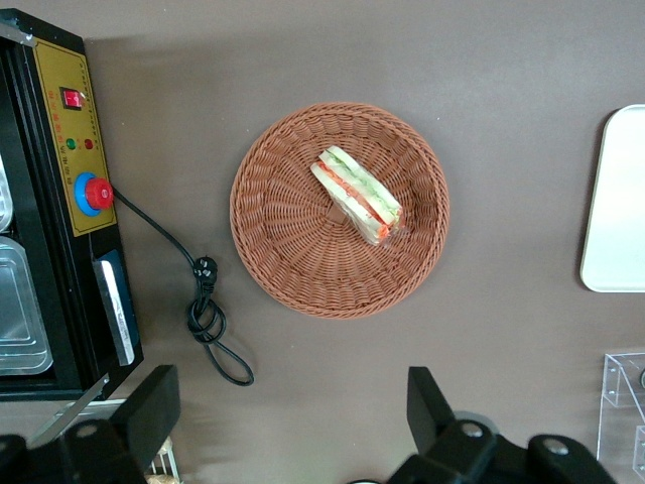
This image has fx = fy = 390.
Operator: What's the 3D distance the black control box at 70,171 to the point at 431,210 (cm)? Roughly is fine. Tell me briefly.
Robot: About 46 cm apart.
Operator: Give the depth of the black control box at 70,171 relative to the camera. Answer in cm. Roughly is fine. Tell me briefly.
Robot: About 48 cm from the camera.
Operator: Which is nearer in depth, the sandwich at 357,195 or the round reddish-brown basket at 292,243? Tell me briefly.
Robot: The sandwich, it seems.
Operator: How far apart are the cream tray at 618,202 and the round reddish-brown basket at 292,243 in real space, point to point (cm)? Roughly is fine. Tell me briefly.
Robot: About 47 cm apart.
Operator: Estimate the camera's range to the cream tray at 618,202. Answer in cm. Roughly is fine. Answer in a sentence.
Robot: Its depth is about 55 cm.
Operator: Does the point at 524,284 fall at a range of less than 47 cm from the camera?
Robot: No
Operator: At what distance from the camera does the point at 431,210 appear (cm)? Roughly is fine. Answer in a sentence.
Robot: I'd say 53 cm.
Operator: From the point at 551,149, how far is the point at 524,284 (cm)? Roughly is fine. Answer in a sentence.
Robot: The distance is about 20 cm.
